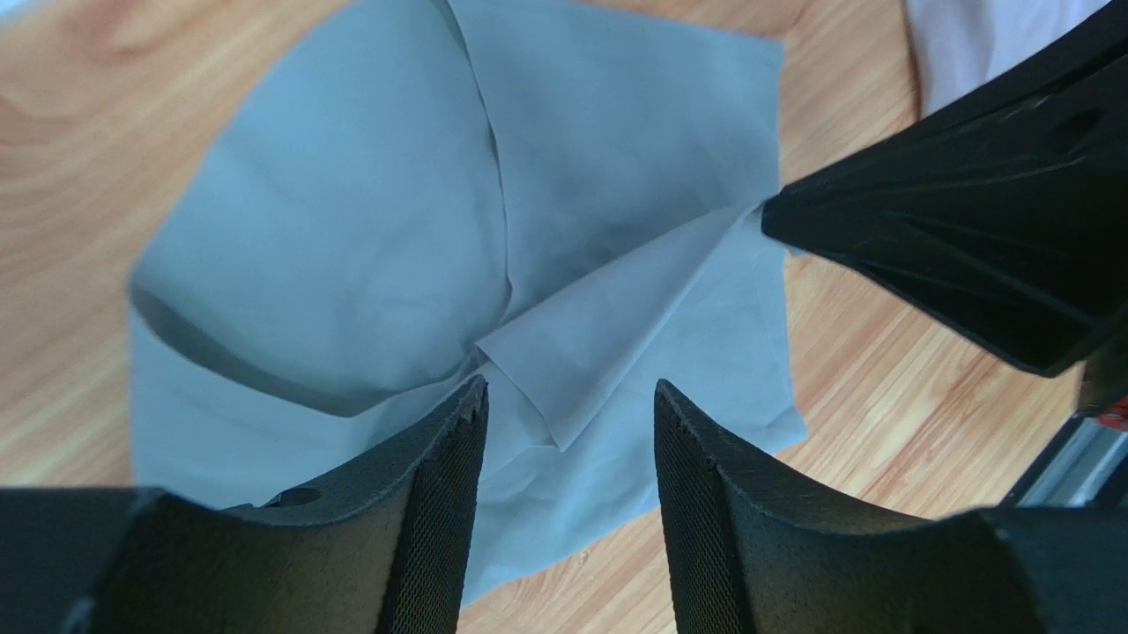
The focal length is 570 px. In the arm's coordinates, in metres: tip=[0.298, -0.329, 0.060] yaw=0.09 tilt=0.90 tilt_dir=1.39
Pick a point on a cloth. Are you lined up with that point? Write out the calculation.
Cloth: pixel (487, 179)
Where the gripper would land if lowered vertically: (539, 382)
Error right in the picture ~ -0.013 m
Error up in the picture ~ 0.065 m
Picture right, in the arm's axes = (cos(yaw), sin(yaw)) = (cos(0.09), sin(0.09)) = (0.996, 0.090)
Picture up, in the arm's axes = (-sin(yaw), cos(yaw)) = (-0.090, 0.996)
Move = error right * picture right + error up * picture up = -0.013 * (0.996, 0.090) + 0.065 * (-0.090, 0.996) = (-0.019, 0.064) m
Target = tip + move = (0.298, -0.329) + (-0.019, 0.064) = (0.279, -0.265) m
Length of the move = sqrt((-0.019)**2 + 0.064**2) = 0.067 m
Lined up (within 0.02 m)? 0.067 >= 0.02, so no
